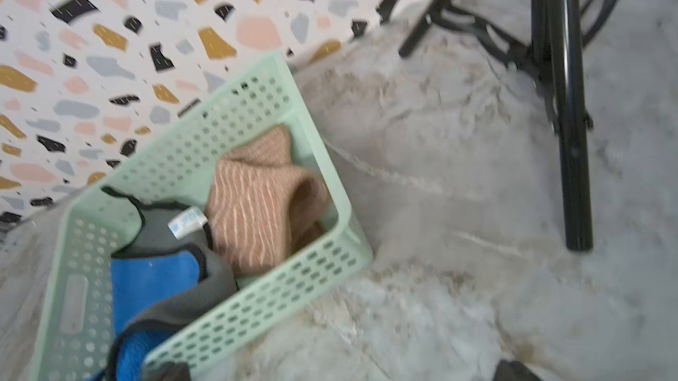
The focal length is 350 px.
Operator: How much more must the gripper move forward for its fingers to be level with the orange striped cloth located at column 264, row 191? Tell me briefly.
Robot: It's 24.0 cm.
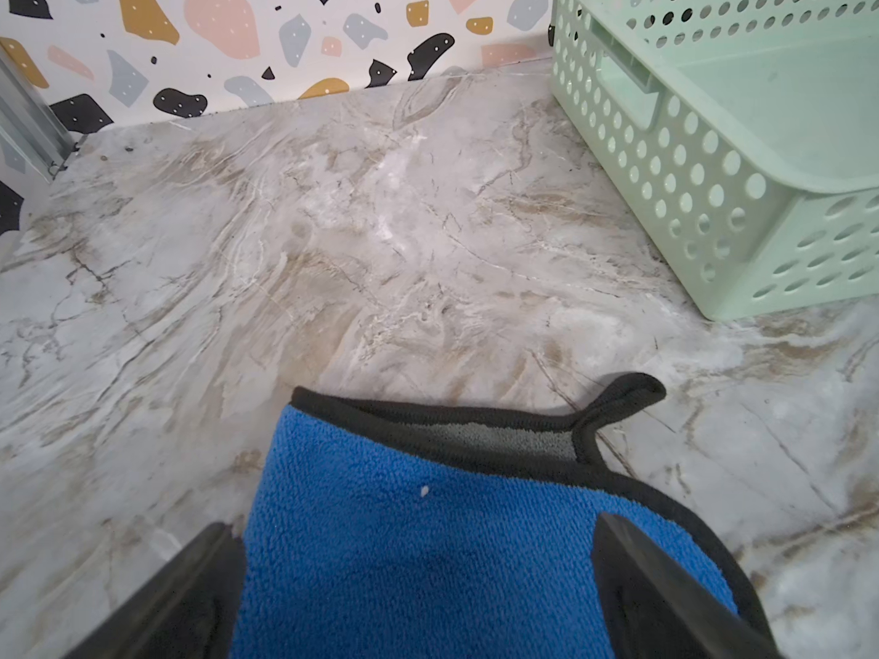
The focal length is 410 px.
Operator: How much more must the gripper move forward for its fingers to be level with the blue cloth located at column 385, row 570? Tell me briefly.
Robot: It's 1.6 cm.
